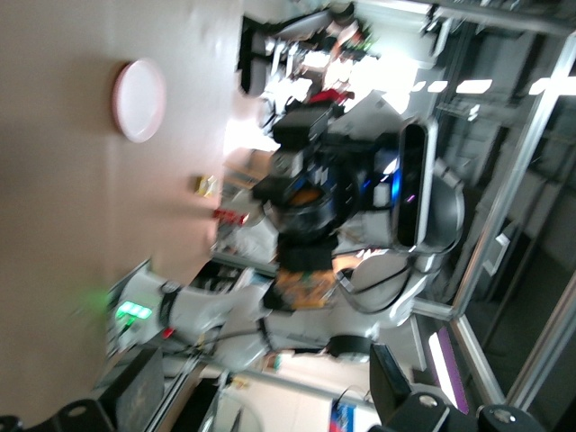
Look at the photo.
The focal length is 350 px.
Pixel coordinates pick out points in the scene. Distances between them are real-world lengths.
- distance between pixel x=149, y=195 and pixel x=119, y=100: 13 inches
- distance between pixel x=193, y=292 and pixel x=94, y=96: 23 inches
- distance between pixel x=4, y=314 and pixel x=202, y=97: 35 inches
